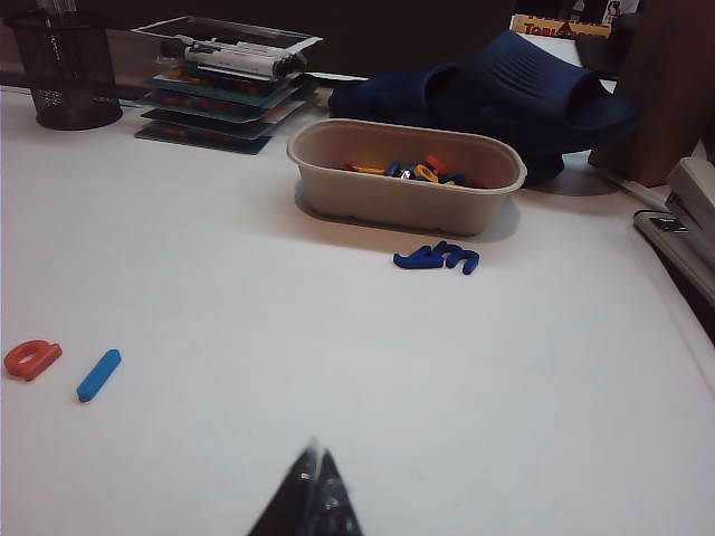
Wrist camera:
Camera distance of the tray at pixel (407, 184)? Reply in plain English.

In camera coordinates, the tray at pixel (407, 184) has a depth of 37.3 centimeters.

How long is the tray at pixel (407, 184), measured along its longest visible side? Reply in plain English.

The estimate for the length of the tray at pixel (407, 184) is 16.2 centimeters.

